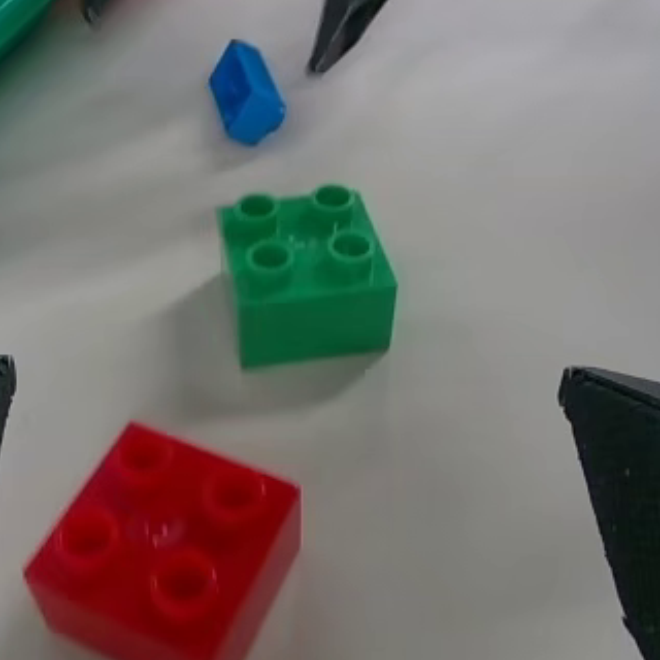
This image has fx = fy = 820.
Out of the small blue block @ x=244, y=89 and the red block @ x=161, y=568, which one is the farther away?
the small blue block
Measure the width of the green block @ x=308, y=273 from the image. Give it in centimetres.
about 3.3 centimetres
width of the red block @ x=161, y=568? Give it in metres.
about 0.035 metres
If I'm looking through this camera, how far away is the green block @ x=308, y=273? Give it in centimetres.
about 16.8 centimetres
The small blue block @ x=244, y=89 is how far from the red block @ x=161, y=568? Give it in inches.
about 6.0 inches
